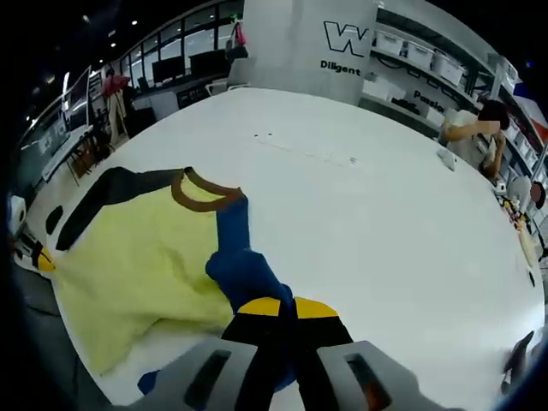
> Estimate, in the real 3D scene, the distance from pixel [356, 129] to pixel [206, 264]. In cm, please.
53.8
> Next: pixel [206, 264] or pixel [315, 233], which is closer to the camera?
pixel [206, 264]
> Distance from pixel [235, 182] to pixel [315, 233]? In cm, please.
15.1
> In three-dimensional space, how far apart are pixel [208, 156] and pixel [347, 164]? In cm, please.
28.3
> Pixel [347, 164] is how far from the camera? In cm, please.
34.2
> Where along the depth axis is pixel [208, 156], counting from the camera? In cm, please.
33.4
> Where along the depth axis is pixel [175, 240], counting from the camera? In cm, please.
20.1
